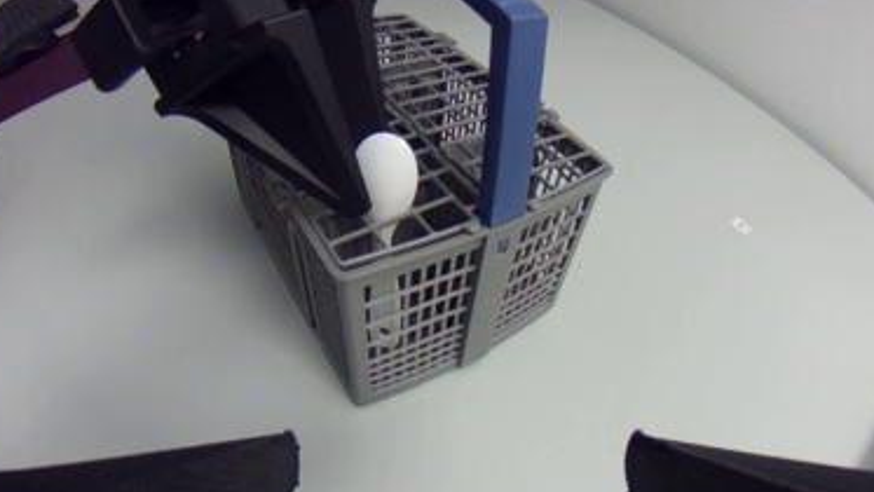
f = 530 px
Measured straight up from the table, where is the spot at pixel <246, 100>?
17.1 centimeters
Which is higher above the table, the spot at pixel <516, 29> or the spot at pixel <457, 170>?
The spot at pixel <516, 29>
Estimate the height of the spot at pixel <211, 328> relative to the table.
0.0 centimeters
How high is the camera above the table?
26.9 centimeters
